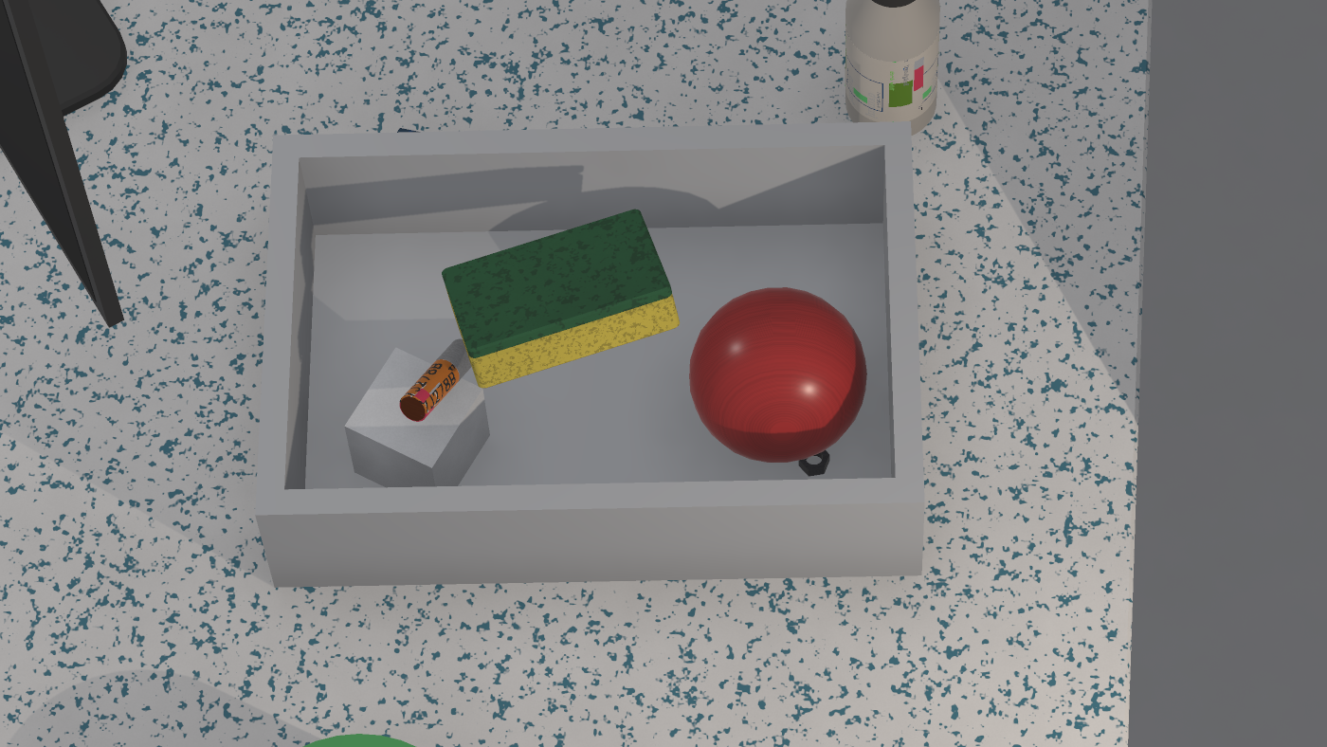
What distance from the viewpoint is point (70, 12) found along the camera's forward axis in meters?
2.122

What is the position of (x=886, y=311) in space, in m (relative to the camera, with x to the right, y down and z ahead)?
(0.106, -0.029, 2.017)

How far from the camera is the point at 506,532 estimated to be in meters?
1.928

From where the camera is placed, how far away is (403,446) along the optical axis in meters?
1.954

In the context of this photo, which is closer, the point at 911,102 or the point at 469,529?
the point at 469,529

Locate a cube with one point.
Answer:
(410,443)

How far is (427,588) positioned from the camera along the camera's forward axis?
1975 mm

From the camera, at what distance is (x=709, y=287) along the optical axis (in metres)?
2.042

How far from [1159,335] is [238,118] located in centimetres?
96.2

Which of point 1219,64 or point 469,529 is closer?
point 469,529

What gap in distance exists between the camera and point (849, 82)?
2.060 m

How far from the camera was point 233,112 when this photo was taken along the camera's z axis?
210.3 centimetres

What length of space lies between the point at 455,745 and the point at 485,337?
186mm

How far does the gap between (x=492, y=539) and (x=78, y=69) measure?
1.160ft

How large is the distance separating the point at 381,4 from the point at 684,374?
0.263 metres

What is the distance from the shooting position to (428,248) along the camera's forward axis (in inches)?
81.02

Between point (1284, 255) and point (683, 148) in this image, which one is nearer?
point (683, 148)

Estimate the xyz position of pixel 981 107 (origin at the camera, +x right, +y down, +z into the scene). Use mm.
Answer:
(156, -130, 2088)

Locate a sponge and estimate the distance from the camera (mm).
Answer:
(560, 298), 1943 mm
